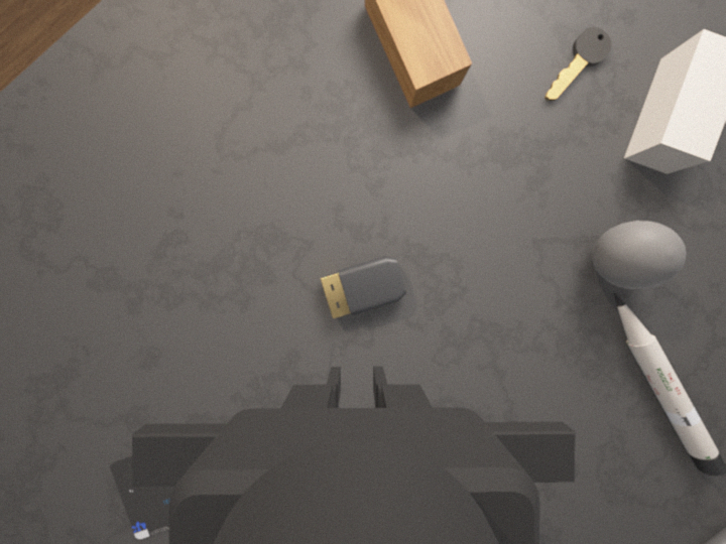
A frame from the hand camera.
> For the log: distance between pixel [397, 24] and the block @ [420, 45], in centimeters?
1.8 cm
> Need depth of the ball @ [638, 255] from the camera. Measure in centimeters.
15.7 cm
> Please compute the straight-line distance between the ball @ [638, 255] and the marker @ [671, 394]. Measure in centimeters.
9.7 cm
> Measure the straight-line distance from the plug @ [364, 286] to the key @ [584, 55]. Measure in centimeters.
20.2 cm
